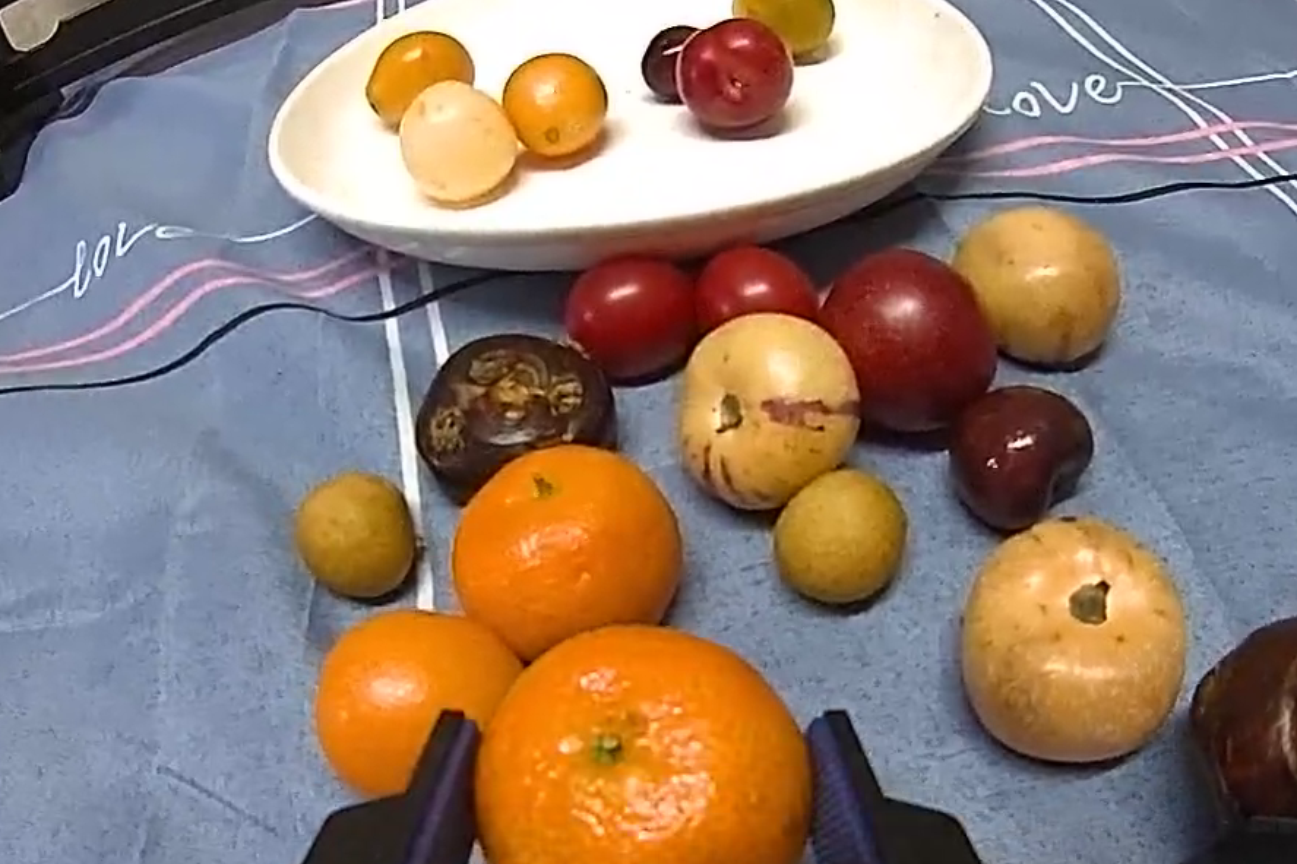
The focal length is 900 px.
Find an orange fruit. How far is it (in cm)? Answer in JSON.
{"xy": [642, 771], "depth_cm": 10.1}
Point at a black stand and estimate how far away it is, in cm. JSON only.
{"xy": [25, 84], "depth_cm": 41.9}
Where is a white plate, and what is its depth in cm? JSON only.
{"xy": [902, 78], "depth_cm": 29.5}
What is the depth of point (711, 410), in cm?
18.5
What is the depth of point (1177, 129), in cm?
27.6
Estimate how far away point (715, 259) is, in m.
0.216
